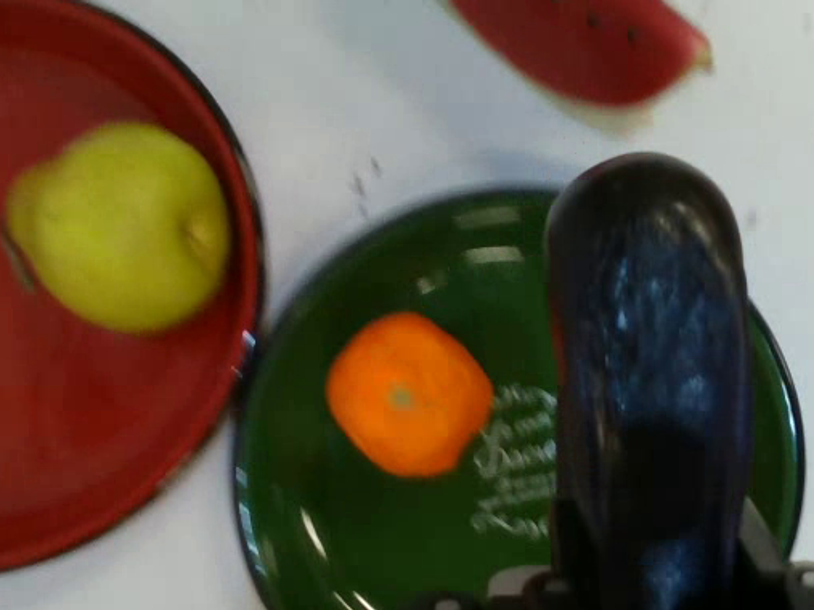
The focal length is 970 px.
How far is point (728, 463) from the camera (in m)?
0.150
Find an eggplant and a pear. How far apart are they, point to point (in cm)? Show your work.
Eggplant: pixel (643, 241), depth: about 14.5 cm
Pear: pixel (118, 225), depth: about 35.6 cm
Gap across the image: about 15.9 cm
Depth gap = 35.6 - 14.5 = 21.1 cm
Distance = sqrt(gap across the image^2 + depth gap^2) = sqrt(15.9^2 + 21.1^2) = 26.4 cm
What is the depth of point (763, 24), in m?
0.418
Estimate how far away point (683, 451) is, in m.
0.148
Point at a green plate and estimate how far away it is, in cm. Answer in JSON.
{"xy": [347, 538], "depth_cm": 40.4}
